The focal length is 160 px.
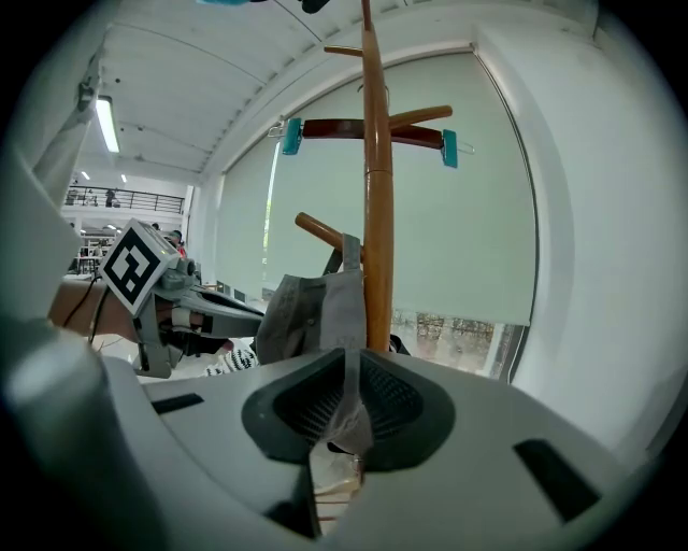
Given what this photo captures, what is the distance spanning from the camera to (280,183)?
1.234 m

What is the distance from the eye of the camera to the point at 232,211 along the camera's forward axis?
5.942 ft

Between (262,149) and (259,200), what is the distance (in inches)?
25.77

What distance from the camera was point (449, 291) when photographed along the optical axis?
0.630 metres

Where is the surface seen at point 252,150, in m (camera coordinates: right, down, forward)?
(-1.204, -1.452, 1.587)

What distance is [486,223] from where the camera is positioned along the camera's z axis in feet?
1.768

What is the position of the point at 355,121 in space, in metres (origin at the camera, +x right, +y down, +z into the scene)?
(0.009, -0.204, 0.182)

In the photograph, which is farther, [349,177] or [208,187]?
[208,187]

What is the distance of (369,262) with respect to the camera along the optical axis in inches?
6.46

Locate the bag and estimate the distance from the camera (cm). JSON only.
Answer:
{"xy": [314, 312], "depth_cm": 15.9}

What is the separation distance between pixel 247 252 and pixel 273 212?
1.936 feet

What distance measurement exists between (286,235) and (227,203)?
162.7cm

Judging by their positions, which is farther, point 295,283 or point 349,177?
point 349,177

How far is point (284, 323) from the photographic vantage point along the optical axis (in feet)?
0.495

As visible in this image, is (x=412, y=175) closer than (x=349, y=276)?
No

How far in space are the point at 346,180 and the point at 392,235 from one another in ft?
2.839

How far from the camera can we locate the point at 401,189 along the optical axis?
727 millimetres

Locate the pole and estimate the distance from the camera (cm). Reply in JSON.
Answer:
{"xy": [373, 194], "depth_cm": 15.9}

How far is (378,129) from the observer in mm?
155
